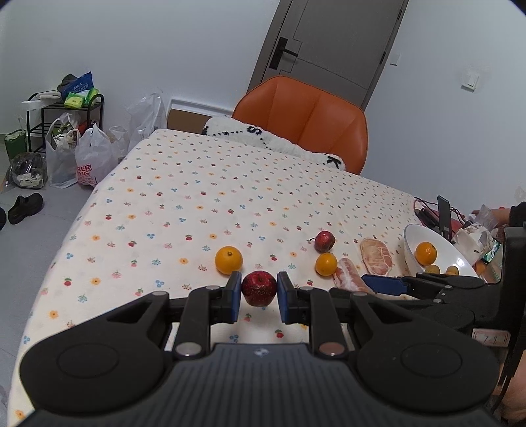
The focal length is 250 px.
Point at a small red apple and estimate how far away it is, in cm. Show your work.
Location: (324, 240)
Edges: (315, 250), (332, 234)
Size in the image = sqrt((332 - 315)^2 + (250 - 234)^2) = 23 px
Actual size: about 2.7 cm
Distance from the camera = focal length * actual size / size in the image = 250 * 2.7 / 23 = 29.3 cm
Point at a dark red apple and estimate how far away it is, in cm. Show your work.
Location: (259, 288)
Edges: (259, 270), (259, 307)
Size in the image = 307 - 270 = 37 px
Actual size: about 2.2 cm
Distance from the camera = focal length * actual size / size in the image = 250 * 2.2 / 37 = 14.9 cm
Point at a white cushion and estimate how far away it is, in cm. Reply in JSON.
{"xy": [273, 141], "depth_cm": 76.5}
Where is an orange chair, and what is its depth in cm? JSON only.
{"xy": [306, 115], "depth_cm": 82.8}
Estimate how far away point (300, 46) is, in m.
1.344
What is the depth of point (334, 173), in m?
0.535
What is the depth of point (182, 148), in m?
0.396
